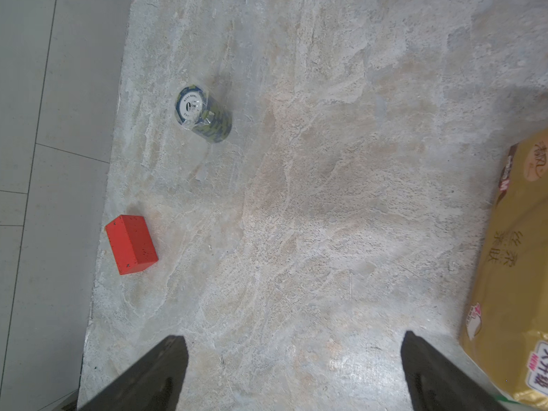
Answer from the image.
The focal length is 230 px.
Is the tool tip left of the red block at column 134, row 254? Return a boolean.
False
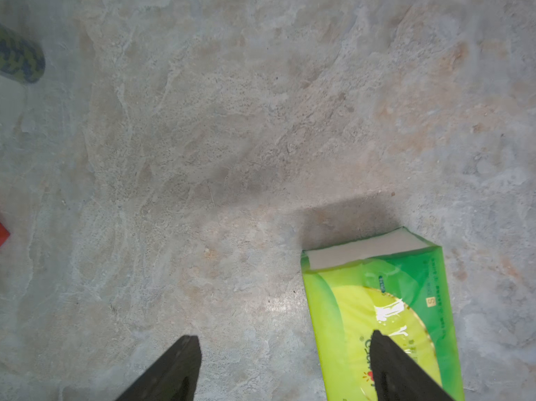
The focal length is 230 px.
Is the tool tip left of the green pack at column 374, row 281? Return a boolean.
True
